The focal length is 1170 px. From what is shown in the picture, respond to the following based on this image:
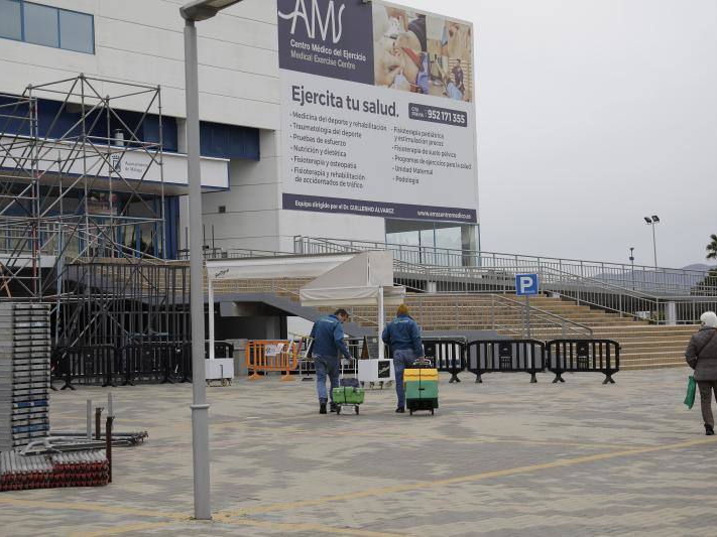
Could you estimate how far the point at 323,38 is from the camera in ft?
169

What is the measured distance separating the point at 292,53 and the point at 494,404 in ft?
106

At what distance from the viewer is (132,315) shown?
97.9 ft

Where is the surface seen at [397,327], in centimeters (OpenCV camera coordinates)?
(66, 100, 1960)

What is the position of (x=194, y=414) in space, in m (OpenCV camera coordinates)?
(-1.43, 1.27, 10.17)

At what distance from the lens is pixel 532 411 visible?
19.4m

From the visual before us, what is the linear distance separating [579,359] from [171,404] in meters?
10.2

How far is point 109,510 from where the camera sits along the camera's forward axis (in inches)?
411

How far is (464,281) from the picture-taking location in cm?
4818

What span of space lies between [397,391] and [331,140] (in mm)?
32855

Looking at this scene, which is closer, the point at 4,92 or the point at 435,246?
the point at 4,92

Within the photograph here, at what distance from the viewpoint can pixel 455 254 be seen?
53372mm

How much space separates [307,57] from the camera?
5105cm

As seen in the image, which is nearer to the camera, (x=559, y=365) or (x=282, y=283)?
(x=559, y=365)

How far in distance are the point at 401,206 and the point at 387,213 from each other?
1047 millimetres

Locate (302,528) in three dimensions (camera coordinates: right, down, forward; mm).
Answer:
(-452, 2084, 9340)

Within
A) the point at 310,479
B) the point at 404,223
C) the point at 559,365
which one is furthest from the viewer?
the point at 404,223

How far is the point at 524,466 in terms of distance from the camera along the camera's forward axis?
12.7 meters

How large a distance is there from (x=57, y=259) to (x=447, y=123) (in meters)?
28.2

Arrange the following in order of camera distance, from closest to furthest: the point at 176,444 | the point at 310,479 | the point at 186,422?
the point at 310,479
the point at 176,444
the point at 186,422

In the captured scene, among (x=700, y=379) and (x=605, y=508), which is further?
(x=700, y=379)

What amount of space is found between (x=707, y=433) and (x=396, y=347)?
5.84 meters

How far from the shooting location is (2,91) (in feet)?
133
